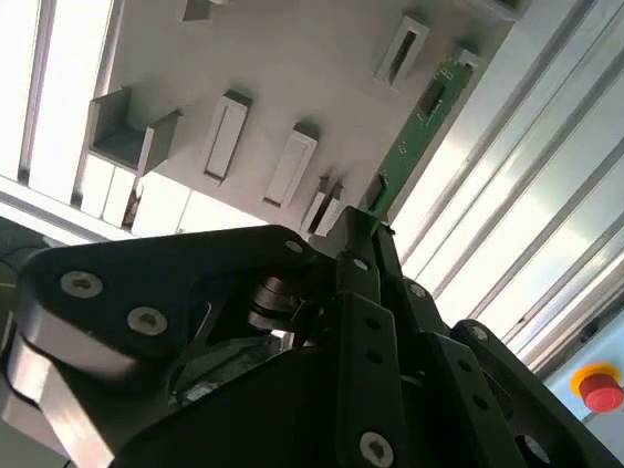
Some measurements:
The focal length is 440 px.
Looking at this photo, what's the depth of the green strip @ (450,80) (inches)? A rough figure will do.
6

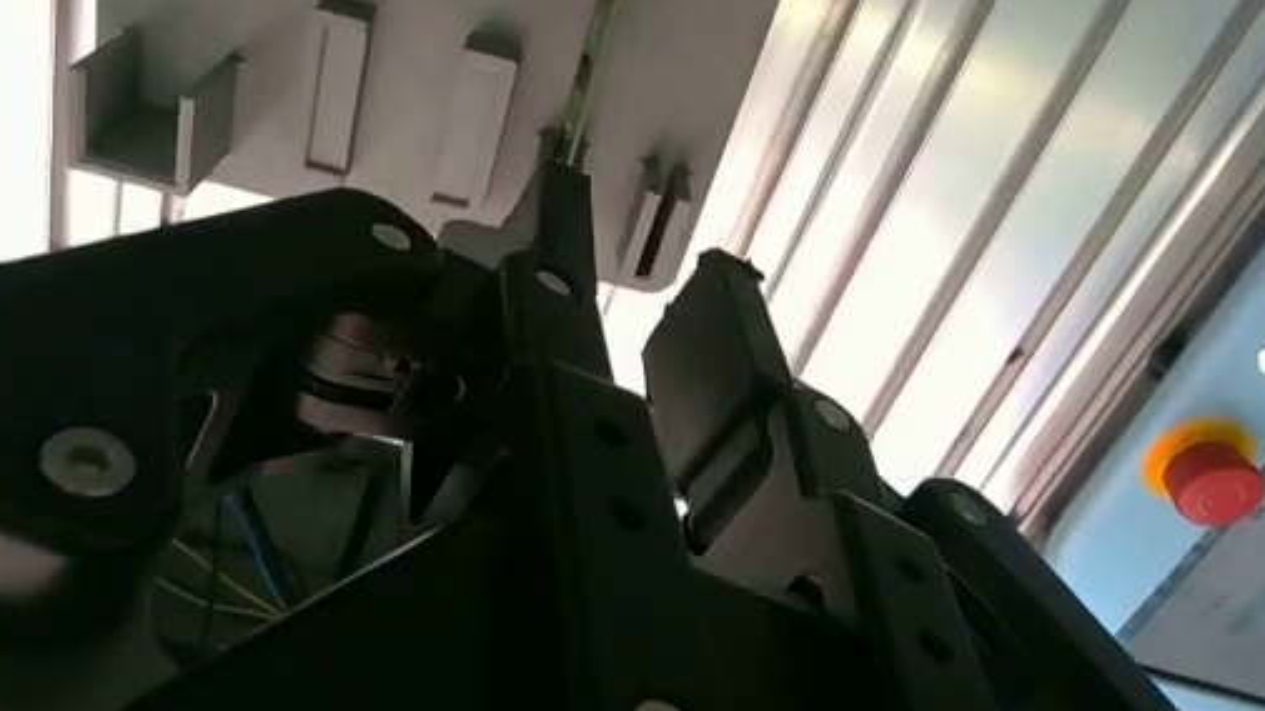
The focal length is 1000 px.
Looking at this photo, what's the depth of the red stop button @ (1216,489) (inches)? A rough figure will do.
13

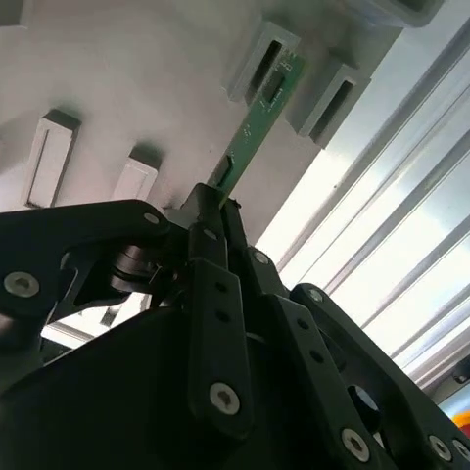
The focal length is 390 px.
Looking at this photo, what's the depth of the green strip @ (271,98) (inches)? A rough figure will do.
6

